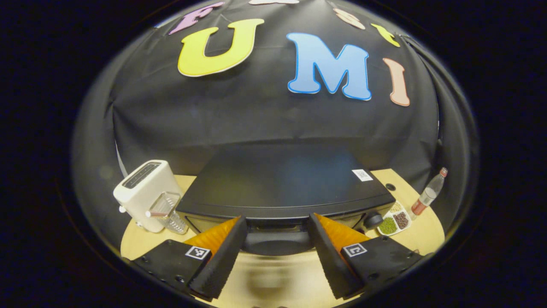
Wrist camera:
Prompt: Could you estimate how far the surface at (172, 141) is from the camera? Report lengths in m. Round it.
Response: 0.46 metres

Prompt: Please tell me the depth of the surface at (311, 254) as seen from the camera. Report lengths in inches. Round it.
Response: 9 inches

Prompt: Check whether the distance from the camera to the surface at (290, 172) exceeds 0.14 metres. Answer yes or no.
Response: Yes

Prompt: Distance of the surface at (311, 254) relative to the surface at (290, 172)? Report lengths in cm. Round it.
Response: 24 centimetres

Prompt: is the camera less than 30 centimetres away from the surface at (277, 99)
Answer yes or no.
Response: No

